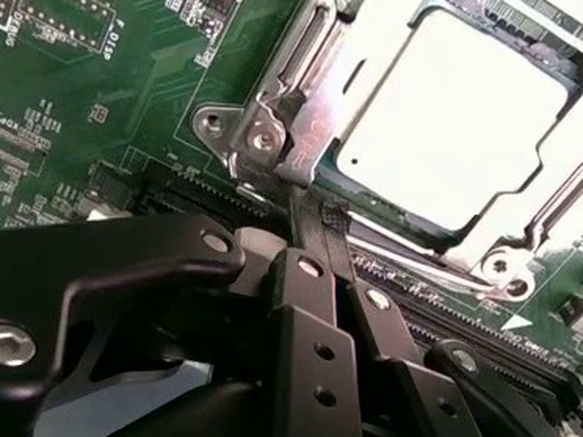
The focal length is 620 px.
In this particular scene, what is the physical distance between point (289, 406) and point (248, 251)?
0.051 meters

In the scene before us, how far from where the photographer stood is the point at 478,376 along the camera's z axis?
11.3 cm

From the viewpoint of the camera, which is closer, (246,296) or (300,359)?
(300,359)

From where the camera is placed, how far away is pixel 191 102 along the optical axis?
151mm

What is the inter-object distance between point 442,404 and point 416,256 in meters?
0.076

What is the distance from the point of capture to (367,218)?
16.3 centimetres

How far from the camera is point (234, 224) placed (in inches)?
6.26

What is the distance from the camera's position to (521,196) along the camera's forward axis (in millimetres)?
153

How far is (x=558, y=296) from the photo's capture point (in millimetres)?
175

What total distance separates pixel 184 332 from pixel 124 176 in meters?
0.052

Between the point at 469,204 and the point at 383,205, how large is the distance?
0.83 inches

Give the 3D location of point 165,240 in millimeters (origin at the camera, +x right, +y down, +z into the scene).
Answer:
(-21, 4, 103)

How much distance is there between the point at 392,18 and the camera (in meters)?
0.135

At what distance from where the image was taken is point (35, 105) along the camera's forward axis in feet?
0.495

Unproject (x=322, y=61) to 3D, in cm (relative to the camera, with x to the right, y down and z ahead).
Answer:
(0.7, -3.4, 13.9)

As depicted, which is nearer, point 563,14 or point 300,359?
point 300,359

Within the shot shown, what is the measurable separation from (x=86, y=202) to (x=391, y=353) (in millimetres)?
93

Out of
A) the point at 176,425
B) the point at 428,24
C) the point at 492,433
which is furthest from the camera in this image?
the point at 428,24

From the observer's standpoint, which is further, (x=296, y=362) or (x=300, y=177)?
(x=300, y=177)

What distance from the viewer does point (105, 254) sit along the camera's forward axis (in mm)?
92

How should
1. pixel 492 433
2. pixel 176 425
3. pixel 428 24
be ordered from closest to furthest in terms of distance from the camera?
pixel 176 425
pixel 492 433
pixel 428 24

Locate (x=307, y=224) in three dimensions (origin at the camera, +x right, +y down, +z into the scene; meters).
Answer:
(0.004, 0.002, 0.139)

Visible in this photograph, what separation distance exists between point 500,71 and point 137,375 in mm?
99
